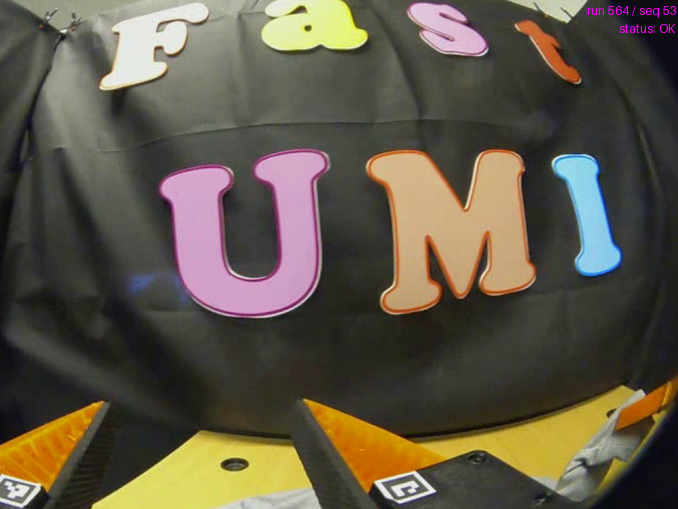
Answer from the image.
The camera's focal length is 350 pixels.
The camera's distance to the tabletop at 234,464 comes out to 20 inches.
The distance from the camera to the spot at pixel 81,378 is 21 inches.
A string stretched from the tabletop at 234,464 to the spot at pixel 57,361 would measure 18 inches.
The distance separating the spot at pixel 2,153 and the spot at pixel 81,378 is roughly 24 inches.
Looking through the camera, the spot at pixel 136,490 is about 14 inches away.
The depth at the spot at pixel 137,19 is 24 inches.
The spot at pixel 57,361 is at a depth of 20 inches.
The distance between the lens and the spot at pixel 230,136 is 23 inches.
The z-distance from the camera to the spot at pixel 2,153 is 17 inches.
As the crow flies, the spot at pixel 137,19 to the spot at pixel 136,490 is 49 inches.
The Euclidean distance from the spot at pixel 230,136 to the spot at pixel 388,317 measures 19 inches.
